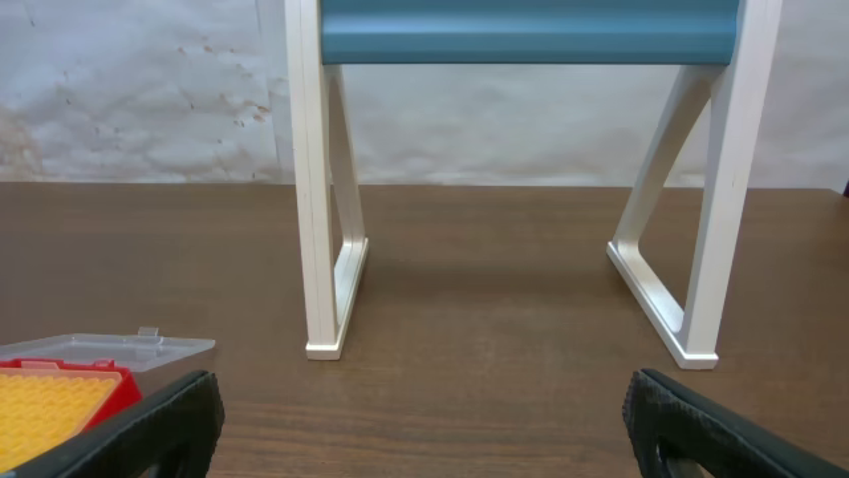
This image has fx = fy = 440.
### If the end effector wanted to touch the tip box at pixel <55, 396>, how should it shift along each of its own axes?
Left by 202 mm, down by 112 mm, forward by 89 mm

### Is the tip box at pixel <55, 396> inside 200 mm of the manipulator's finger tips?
No

